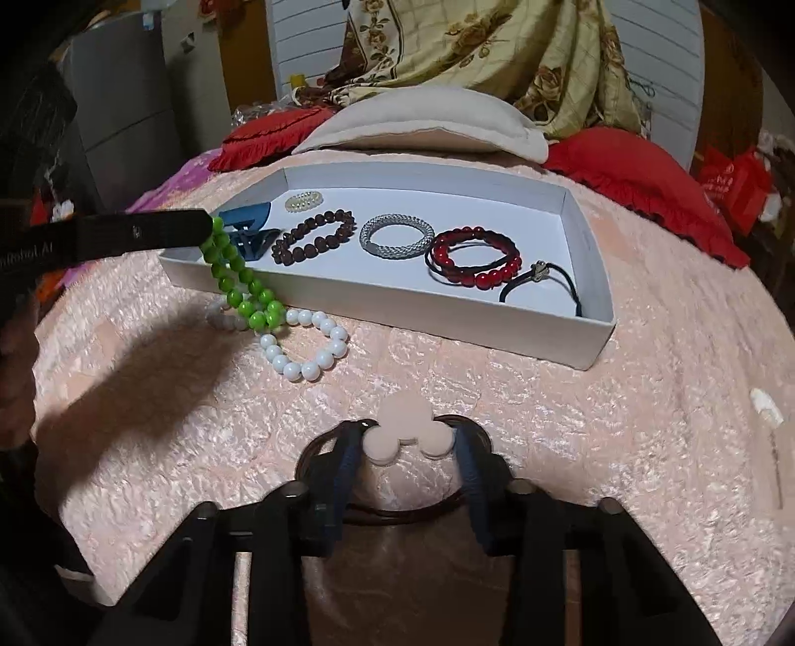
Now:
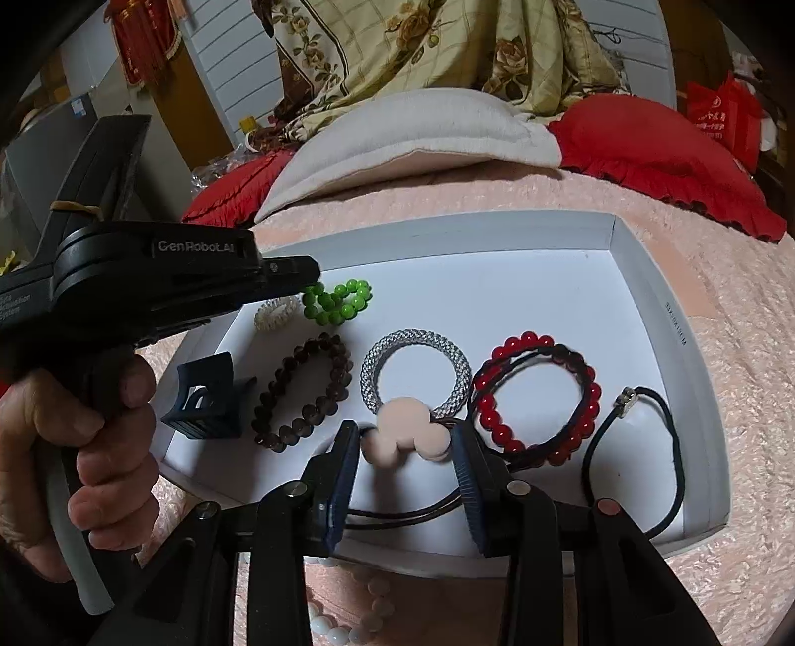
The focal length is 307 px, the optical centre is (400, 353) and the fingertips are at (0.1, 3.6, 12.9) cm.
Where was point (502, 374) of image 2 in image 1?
[455, 242]
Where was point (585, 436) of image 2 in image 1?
[505, 279]
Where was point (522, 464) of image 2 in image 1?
[455, 280]
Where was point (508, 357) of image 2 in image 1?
[462, 233]
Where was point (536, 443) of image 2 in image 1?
[467, 266]
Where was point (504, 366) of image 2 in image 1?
[458, 237]
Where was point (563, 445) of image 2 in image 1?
[487, 275]
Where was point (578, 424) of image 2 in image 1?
[500, 268]
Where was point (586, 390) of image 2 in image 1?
[510, 255]
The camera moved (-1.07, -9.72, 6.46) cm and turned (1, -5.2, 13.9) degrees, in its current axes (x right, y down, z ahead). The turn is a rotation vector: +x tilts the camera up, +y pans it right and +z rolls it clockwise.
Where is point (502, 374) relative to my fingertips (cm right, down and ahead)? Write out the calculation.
Same point in image 1: (455, 242)
Lens distortion: too large to triangulate
Estimated depth: about 14.1 cm
Right of the camera: about 4.9 cm
Down from the camera: about 1.0 cm
From the fingertips = (right, down, depth) - fingertips = (4.9, 1.0, 14.1) - (0.1, 3.6, 12.9) = (4.8, -2.6, 1.2) cm
Would the fingertips close on that exact spot? no
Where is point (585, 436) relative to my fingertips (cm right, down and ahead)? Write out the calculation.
Same point in image 1: (505, 279)
Lens distortion: too large to triangulate
Estimated depth: about 11.3 cm
Right of the camera: about 8.1 cm
Down from the camera: about 3.6 cm
From the fingertips = (right, down, depth) - fingertips = (8.1, 3.6, 11.3) - (0.1, 3.6, 12.9) = (8.0, 0.0, -1.6) cm
Would the fingertips close on that exact spot? no
